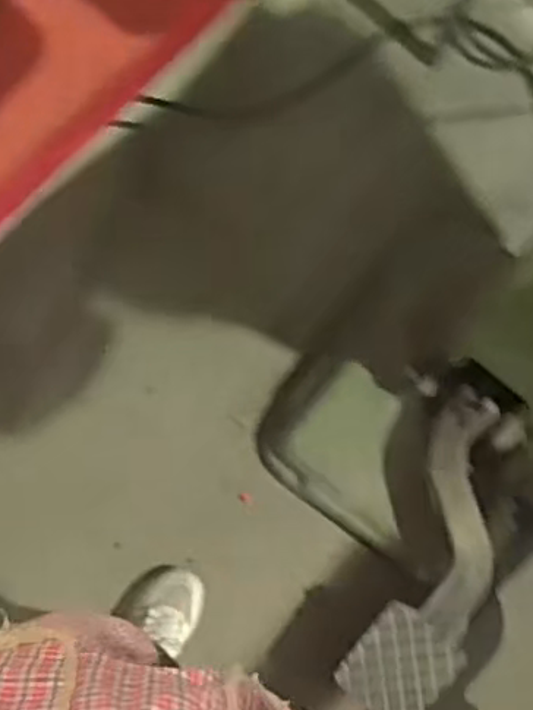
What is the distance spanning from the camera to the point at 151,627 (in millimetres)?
1270

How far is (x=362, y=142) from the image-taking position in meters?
1.56

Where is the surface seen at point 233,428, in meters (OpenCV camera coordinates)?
(-0.054, 0.121, 1.415)

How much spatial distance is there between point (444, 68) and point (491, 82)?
0.263ft

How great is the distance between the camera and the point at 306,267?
5.103ft

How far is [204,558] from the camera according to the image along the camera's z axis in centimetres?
137.9

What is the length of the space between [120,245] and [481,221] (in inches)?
23.31

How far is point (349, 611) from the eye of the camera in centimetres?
138.1

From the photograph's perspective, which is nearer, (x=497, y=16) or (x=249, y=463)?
(x=249, y=463)

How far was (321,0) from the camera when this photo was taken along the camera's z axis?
1674 mm

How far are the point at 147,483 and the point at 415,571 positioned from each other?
451mm

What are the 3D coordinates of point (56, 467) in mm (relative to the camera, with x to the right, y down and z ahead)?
(-338, 180, 1375)

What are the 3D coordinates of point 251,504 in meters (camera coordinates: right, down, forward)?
(-0.024, 0.241, 1.395)

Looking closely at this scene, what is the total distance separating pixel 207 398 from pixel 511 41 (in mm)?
800

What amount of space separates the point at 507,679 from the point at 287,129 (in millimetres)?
945

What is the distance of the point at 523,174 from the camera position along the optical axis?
162.9 cm

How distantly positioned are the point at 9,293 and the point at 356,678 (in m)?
0.79

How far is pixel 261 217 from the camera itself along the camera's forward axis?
1521 millimetres

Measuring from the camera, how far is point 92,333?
4.620ft
